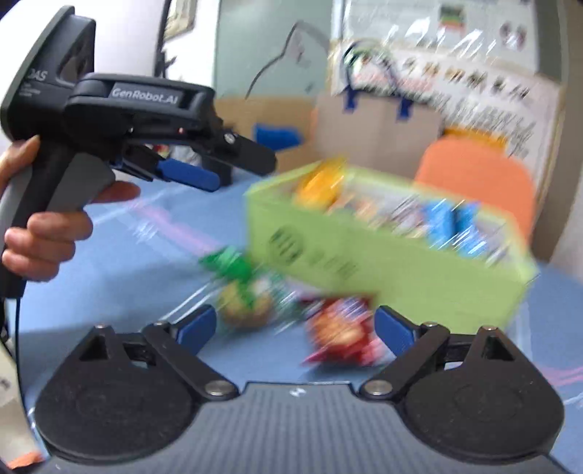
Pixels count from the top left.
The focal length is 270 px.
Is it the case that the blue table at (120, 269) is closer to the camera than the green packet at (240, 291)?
Nope
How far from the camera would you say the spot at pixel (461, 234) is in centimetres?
24.1
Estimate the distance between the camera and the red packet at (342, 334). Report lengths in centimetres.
20.4
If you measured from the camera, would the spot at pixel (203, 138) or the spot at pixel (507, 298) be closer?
spot at pixel (203, 138)
